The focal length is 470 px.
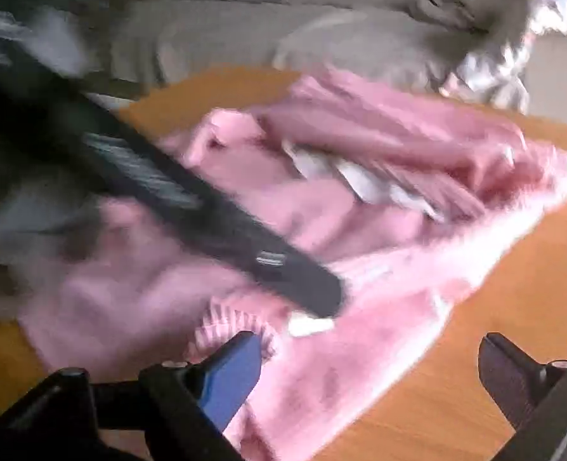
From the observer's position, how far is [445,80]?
0.976 m

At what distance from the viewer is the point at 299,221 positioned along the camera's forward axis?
29.2 cm

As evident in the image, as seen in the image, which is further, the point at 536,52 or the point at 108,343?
the point at 536,52

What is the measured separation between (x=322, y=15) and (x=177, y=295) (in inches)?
51.48

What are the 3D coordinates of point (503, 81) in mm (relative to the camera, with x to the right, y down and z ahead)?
(458, -321, 890)

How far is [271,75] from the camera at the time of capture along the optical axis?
0.605 metres

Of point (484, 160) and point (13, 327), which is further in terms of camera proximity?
point (484, 160)

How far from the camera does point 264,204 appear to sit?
0.303m

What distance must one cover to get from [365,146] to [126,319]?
0.199 m

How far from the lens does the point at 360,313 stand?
22.1 centimetres

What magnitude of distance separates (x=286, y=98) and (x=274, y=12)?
1.260m

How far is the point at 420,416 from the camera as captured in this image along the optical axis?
185mm

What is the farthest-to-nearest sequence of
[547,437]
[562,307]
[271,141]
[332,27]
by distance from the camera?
[332,27] > [271,141] > [562,307] > [547,437]

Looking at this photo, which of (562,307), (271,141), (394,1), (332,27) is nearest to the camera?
(562,307)

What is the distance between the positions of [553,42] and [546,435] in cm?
96.8

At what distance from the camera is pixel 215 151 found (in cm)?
37.3

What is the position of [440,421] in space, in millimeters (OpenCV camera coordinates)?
(64, 82, 181)

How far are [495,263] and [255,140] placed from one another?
0.700 ft

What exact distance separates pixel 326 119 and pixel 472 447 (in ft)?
0.862

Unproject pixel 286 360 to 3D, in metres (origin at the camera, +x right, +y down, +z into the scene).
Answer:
(0.001, 0.058, 0.206)

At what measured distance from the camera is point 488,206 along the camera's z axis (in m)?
0.284

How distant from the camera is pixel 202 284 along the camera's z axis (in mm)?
243

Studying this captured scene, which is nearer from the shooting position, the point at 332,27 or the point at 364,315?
the point at 364,315
